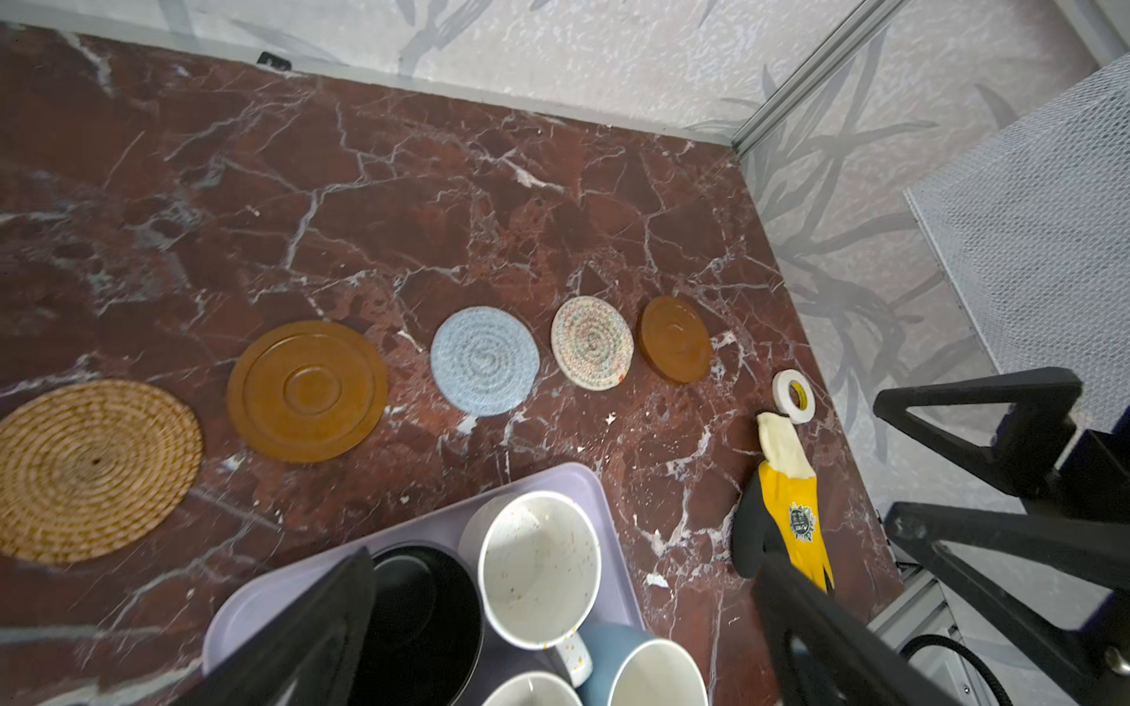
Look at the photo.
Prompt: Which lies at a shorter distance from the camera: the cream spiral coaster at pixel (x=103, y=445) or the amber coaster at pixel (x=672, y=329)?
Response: Out of the cream spiral coaster at pixel (x=103, y=445) and the amber coaster at pixel (x=672, y=329), closest to the camera is the cream spiral coaster.

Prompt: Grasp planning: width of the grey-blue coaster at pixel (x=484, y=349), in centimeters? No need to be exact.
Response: The physical width of the grey-blue coaster at pixel (x=484, y=349) comes out to 11 centimeters.

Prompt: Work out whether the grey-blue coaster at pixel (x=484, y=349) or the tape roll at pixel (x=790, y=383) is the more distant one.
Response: Between the grey-blue coaster at pixel (x=484, y=349) and the tape roll at pixel (x=790, y=383), the one lying at greater depth is the tape roll.

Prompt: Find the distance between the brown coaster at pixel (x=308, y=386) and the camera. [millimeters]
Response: The brown coaster at pixel (x=308, y=386) lies at roughly 320 millimeters from the camera.

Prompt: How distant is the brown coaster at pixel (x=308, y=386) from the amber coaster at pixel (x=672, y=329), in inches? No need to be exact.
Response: The real-world distance between the amber coaster at pixel (x=672, y=329) and the brown coaster at pixel (x=308, y=386) is approximately 16 inches.

